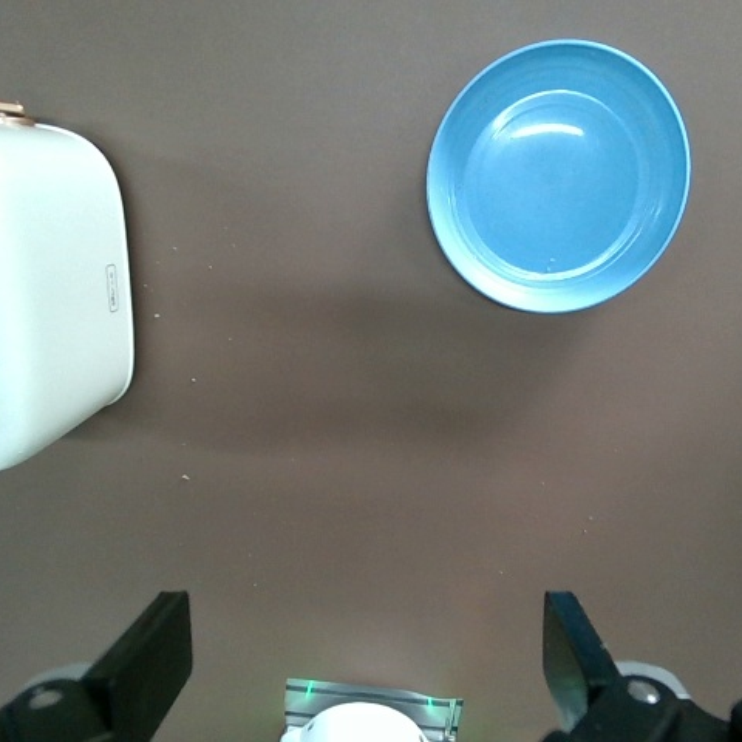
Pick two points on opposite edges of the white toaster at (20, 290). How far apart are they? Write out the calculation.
True span ~ 25.8 cm
Edge pixels: (20, 107), (20, 461)
Span in pixels = 461 - 107 = 354 px
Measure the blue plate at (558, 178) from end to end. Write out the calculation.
True span ~ 19.8 cm
Edge pixels: (461, 273), (656, 78)
Span in pixels = sqrt((656 - 461)**2 + (273 - 78)**2) = 276 px
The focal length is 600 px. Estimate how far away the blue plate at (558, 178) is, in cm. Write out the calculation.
Depth = focal length * true span / span in pixels = 600 * 19.8 / 276 = 43.0 cm
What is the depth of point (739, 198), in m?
0.476
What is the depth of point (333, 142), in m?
0.472
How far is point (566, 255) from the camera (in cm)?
48.8
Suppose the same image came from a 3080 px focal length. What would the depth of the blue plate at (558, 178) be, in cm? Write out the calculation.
Depth = focal length * true span / span in pixels = 3080 * 19.8 / 276 = 221.0 cm
